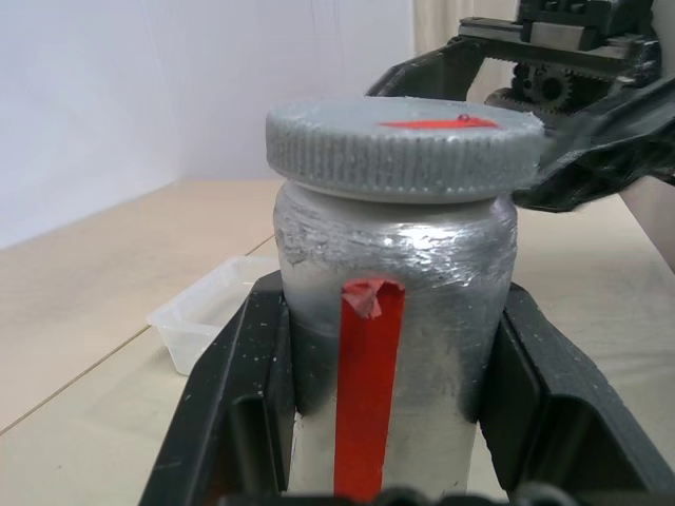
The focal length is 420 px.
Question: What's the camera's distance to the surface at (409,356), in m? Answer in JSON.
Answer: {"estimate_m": 0.066}

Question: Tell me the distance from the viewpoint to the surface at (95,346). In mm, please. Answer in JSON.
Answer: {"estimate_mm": 317}

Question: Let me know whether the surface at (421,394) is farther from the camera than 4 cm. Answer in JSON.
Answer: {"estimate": true}

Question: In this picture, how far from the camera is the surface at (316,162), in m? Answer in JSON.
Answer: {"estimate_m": 0.059}

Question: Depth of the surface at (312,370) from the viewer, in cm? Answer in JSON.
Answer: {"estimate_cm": 7.4}

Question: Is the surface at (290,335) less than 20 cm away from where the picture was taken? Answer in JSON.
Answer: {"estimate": true}

